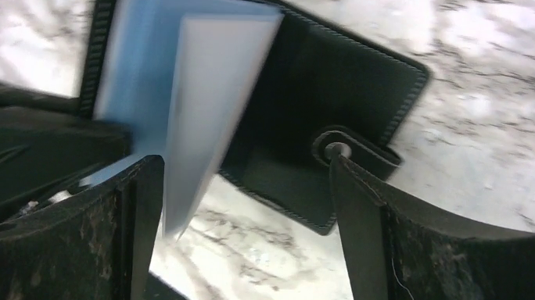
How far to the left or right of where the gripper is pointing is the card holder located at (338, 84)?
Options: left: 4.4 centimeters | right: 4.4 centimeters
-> right: 4.4 centimeters
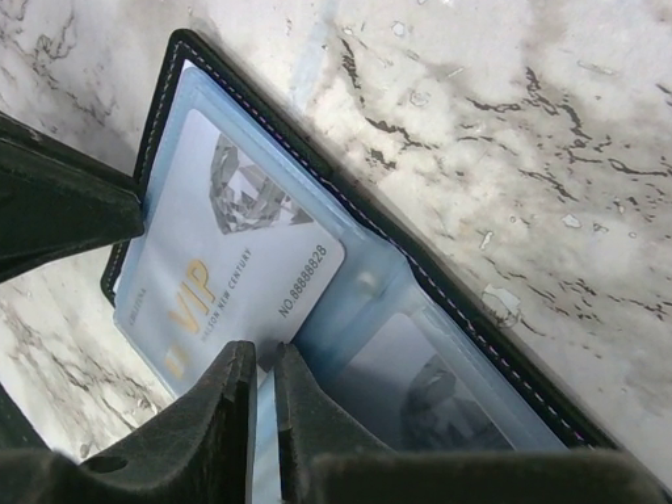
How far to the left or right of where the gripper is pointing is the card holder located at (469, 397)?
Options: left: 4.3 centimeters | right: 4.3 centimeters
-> right: 4.3 centimeters
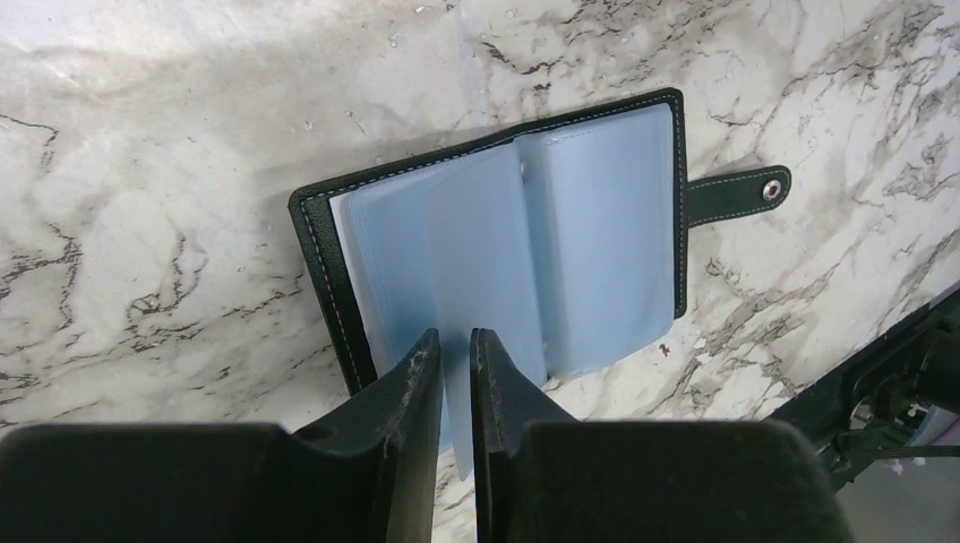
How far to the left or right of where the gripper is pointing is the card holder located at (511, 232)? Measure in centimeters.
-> Right: 1.6 centimeters.
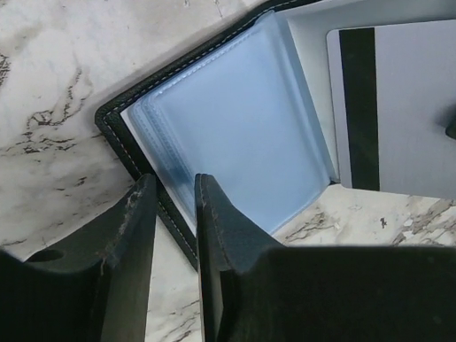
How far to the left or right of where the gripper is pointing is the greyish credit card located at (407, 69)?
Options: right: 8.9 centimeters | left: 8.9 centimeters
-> right: 8.9 centimeters
